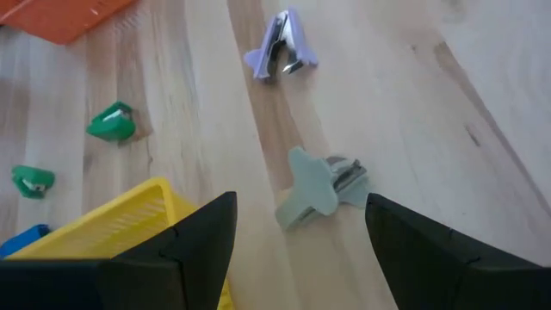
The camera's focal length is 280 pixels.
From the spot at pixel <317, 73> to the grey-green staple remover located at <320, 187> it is 4 inches.
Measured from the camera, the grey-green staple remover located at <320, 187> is 5 inches away.
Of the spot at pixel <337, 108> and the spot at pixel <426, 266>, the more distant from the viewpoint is the spot at pixel <337, 108>.
